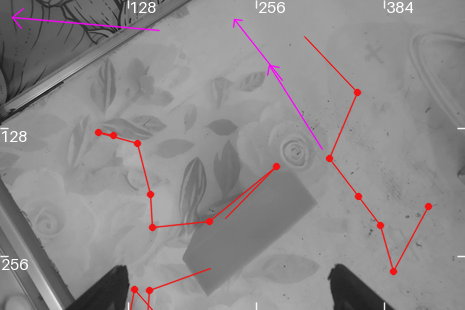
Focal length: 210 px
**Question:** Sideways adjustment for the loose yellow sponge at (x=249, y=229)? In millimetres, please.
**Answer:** right 13 millimeters

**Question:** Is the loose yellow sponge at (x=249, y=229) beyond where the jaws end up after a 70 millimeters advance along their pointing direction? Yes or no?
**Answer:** no

